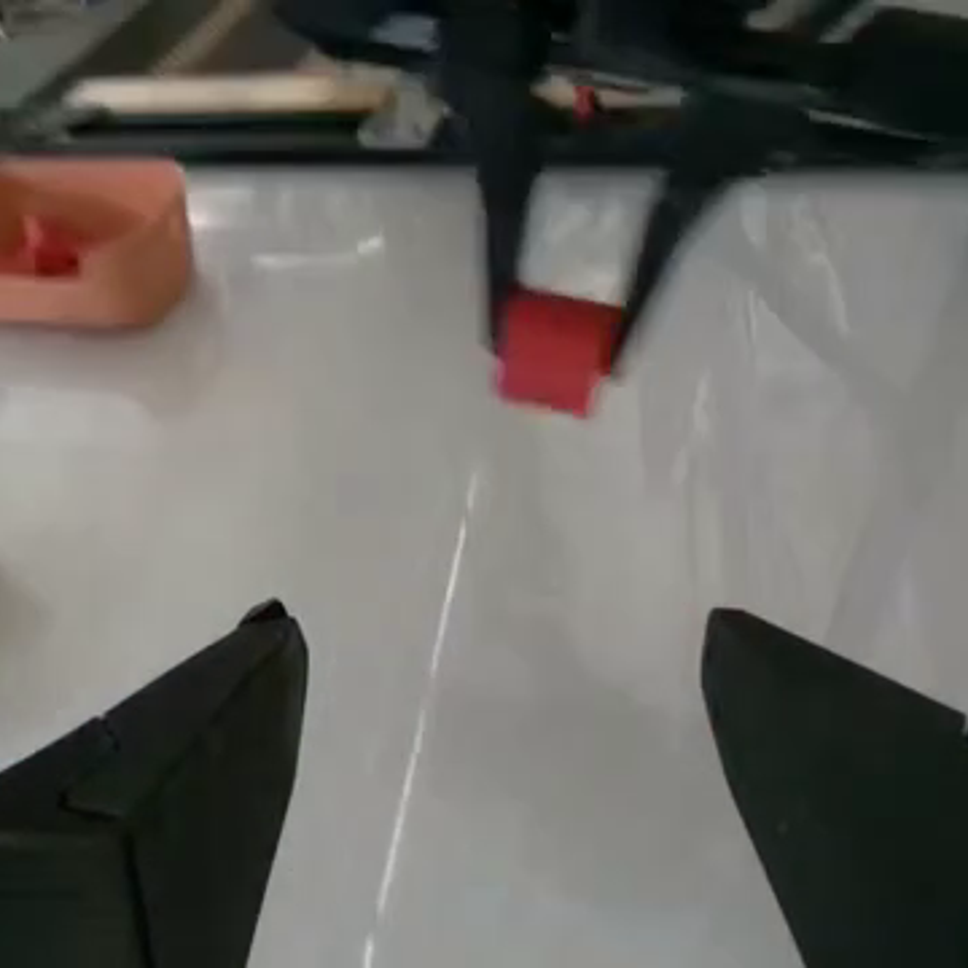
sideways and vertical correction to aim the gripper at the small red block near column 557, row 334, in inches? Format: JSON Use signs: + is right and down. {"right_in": 1, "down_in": -1}
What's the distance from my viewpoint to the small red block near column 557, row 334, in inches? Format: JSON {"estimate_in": 9}
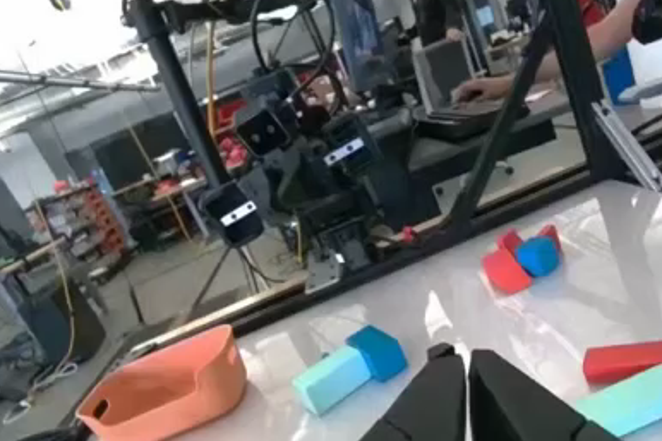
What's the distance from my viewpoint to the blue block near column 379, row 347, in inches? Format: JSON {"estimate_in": 16}
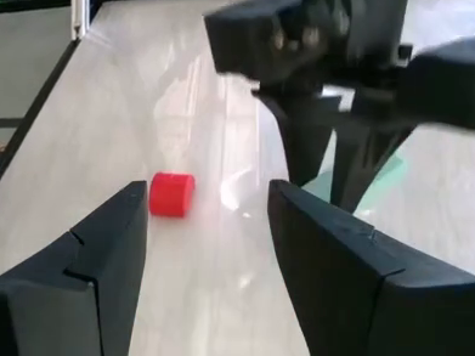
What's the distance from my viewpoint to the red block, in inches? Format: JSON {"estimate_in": 12}
